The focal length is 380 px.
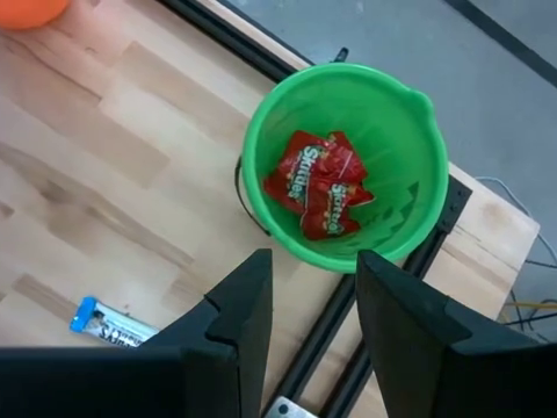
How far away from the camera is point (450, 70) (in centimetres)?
141.6

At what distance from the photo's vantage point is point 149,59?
1.370 feet

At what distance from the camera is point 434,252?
1.362 ft

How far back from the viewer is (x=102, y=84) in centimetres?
40.8

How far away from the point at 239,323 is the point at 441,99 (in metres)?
1.531

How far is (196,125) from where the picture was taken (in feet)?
1.366

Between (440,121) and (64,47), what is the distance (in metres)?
1.293

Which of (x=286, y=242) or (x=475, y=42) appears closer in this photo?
(x=286, y=242)

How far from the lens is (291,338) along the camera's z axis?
0.404m

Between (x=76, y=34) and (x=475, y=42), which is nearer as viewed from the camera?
(x=76, y=34)

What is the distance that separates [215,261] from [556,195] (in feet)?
5.019

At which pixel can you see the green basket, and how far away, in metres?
(383, 232), 0.337 metres

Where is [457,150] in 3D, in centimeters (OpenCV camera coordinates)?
(66.6, -21.8, 138.0)

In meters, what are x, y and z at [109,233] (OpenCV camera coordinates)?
(-0.174, 0.026, 0.392)

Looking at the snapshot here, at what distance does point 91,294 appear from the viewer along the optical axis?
383mm

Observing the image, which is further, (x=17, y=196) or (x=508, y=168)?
(x=508, y=168)

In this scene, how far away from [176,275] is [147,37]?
0.869ft

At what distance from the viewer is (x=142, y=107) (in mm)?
411
